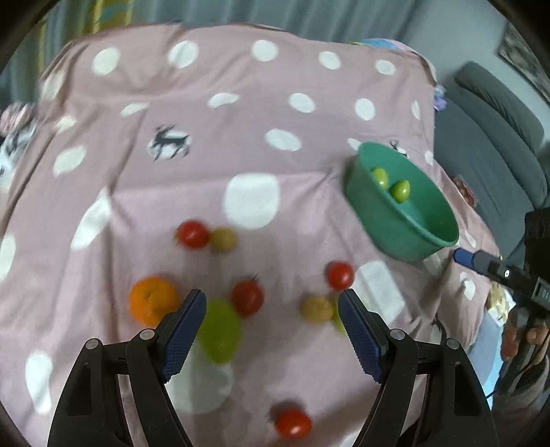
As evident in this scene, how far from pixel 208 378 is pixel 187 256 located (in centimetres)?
11.6

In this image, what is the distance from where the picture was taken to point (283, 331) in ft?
0.585

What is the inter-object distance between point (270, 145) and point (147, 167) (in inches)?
7.83

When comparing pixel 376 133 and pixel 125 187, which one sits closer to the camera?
pixel 125 187

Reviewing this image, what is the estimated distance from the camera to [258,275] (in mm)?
205

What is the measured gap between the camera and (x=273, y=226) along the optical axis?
24.5cm

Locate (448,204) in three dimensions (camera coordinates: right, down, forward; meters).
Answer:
(0.305, -0.053, 0.272)

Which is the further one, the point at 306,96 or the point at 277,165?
the point at 306,96

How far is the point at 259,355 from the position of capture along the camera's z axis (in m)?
0.161

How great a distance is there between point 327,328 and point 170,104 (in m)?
0.484

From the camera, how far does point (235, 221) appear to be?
0.765 ft

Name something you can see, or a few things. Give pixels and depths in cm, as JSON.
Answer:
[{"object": "red tomato", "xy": [247, 296], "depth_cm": 16.9}, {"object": "big green fruit", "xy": [220, 331], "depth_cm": 13.7}, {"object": "orange", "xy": [152, 300], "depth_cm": 13.2}, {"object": "small yellow fruit", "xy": [317, 309], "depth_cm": 17.7}]

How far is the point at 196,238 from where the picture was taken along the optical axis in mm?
189

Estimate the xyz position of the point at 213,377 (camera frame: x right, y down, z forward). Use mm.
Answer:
(-48, 116, 139)

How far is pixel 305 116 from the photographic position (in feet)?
1.436

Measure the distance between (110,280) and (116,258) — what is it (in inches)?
0.99

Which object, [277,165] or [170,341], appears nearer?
[170,341]

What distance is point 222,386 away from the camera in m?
0.137
